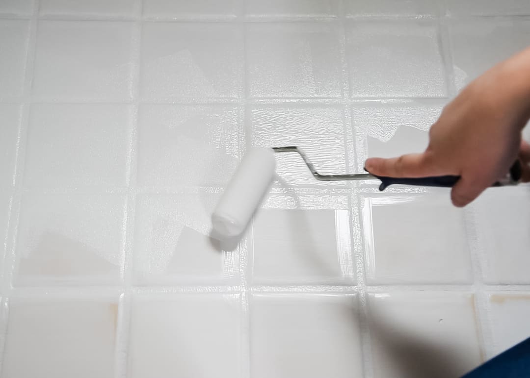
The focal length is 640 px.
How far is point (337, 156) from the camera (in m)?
0.680
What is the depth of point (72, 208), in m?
0.652
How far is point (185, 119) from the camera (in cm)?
68.6
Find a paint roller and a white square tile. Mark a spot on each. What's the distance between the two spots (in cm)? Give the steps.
Paint roller: at (264, 173), depth ~ 63.3 cm
White square tile: at (70, 239), depth ~ 64.3 cm
Offset in the image plane ~ 20.6 cm
Depth offset = 64.3 - 63.3 = 1.0 cm
Straight-line distance = sqrt(offset in the image plane**2 + depth offset**2) = sqrt(20.6**2 + 1.0**2) = 20.6 cm
